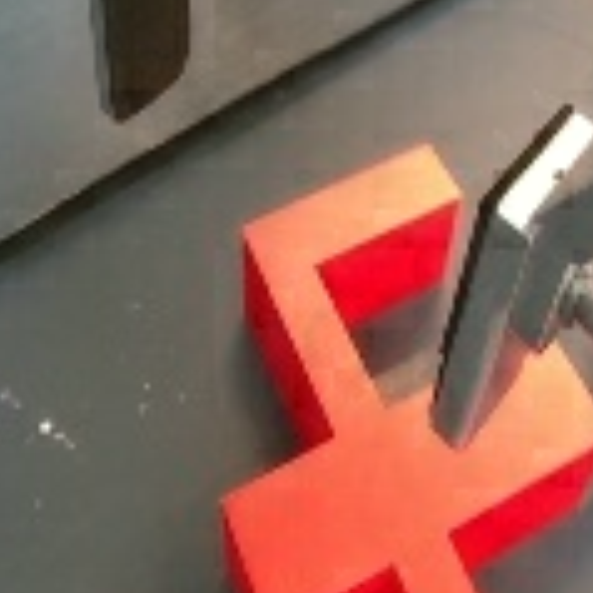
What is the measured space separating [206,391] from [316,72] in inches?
4.92

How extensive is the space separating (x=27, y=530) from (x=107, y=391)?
42mm

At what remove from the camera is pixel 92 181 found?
0.281m

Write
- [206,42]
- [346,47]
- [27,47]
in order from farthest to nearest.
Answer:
[346,47] → [206,42] → [27,47]

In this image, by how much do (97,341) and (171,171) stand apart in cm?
6.4

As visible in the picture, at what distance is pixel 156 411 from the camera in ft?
0.798

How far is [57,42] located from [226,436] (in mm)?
123

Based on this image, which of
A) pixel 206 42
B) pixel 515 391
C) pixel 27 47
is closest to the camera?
pixel 515 391

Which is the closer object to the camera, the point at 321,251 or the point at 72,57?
the point at 321,251

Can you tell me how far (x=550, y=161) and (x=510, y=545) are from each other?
12.9 centimetres

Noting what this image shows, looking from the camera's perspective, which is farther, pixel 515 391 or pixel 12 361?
pixel 12 361

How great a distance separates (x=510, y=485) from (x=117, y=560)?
0.109 meters

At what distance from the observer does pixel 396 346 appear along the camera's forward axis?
0.258m

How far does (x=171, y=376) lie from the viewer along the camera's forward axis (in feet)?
0.820

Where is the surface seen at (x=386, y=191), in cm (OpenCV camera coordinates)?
(2.8, -2.4, 25.0)

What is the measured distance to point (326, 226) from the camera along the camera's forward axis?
243 millimetres

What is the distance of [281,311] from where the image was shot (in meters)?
0.226

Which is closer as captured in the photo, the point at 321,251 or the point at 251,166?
the point at 321,251

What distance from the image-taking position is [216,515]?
0.742ft

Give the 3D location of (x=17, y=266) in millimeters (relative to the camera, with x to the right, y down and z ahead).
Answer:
(-99, -8, 271)

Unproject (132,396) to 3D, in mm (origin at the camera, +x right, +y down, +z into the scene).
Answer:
(-53, 24, 245)

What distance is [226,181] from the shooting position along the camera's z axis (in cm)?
29.4

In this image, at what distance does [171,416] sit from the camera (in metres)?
0.242
